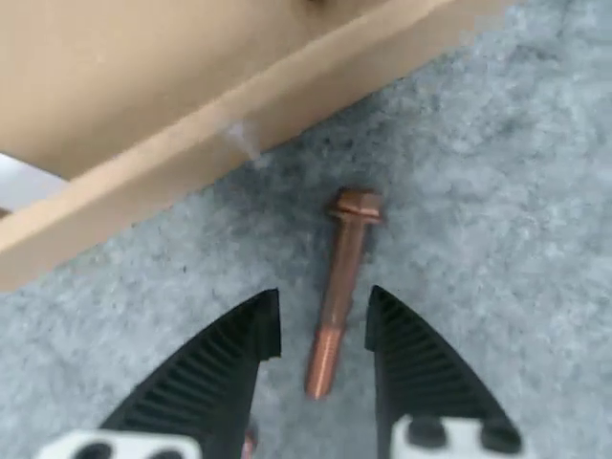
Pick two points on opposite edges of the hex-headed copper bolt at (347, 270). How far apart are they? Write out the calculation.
Physical span ≈ 7.4 cm
Opposite edges: (330, 389), (359, 189)
Span in pixels = sqrt((359 - 330)^2 + (389 - 189)^2) = 202 px
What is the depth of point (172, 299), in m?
0.159
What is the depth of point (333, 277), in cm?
14.8
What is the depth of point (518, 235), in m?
0.155
